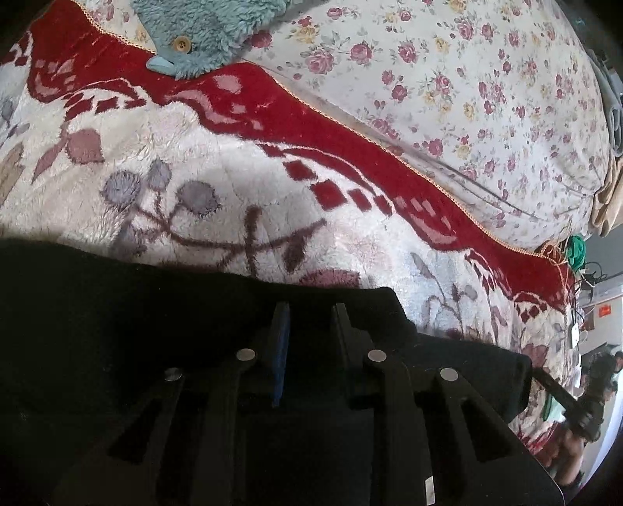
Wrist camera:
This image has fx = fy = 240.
What's the depth to the spot at pixel (319, 214)? In cm, please. Answer: 16.9
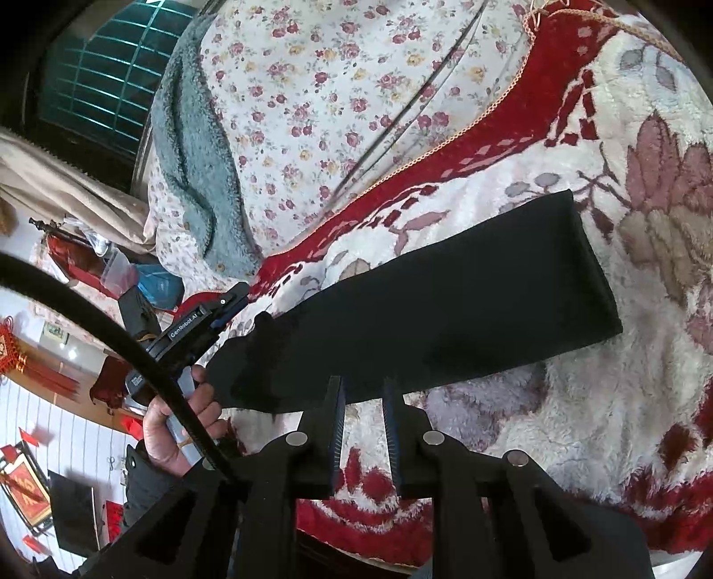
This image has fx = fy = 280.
What's the depth to the spot at pixel (357, 246)? In cm, please. Answer: 33.9
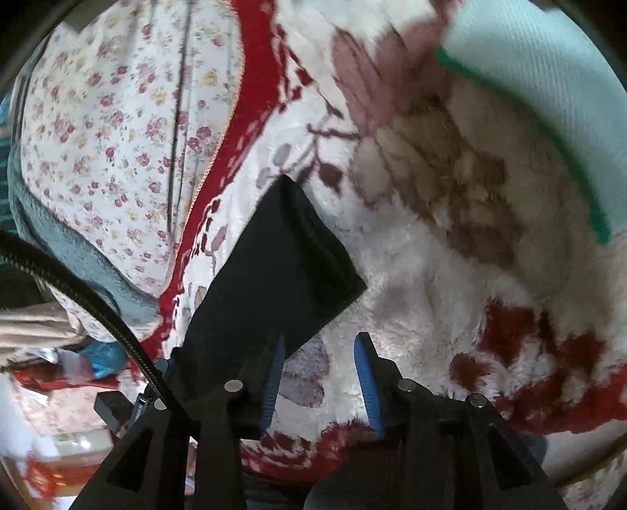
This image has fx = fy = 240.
What's the depth to the spot at pixel (390, 89)? In cm, please. Answer: 9.7
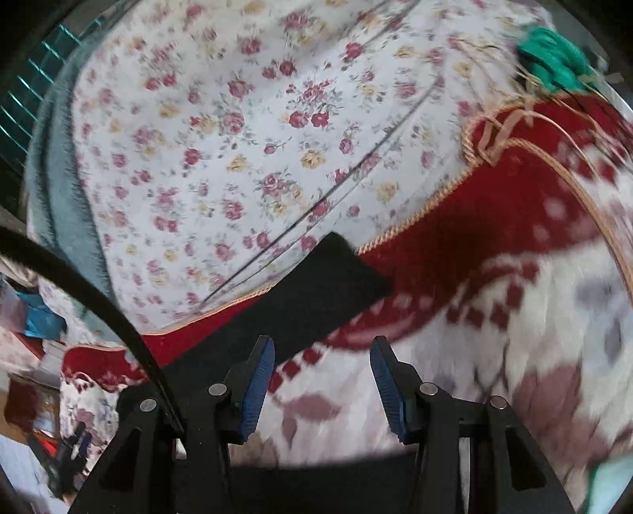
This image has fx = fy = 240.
What's the depth to the spot at pixel (301, 102)? In cm, please. Answer: 24.0
